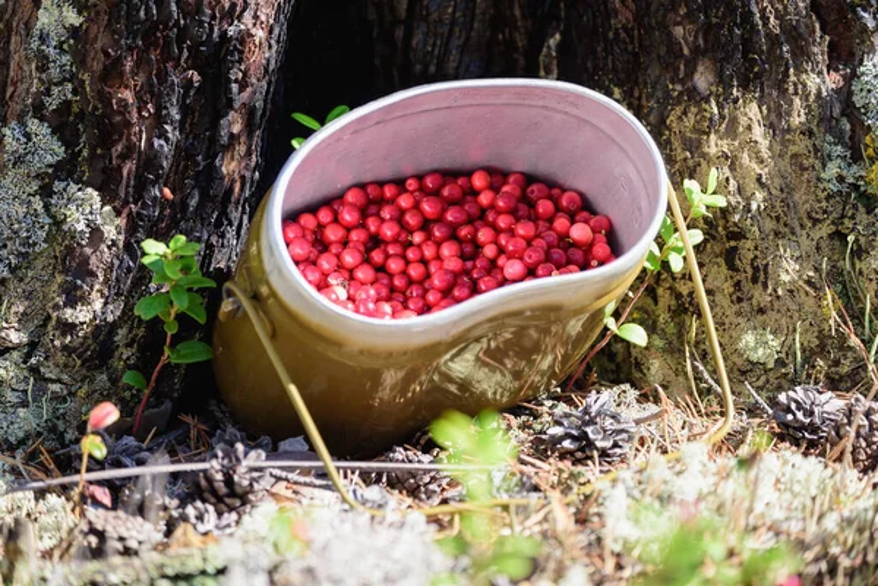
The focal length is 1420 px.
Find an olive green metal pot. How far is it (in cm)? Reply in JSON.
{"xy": [455, 339], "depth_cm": 53.8}
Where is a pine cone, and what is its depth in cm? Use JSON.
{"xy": [591, 431], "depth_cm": 57.1}
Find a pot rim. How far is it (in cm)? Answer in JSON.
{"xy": [455, 312], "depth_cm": 52.5}
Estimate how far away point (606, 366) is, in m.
0.67
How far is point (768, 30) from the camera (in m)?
0.62
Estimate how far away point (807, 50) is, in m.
0.62
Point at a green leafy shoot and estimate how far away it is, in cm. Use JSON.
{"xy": [171, 306], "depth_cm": 58.5}
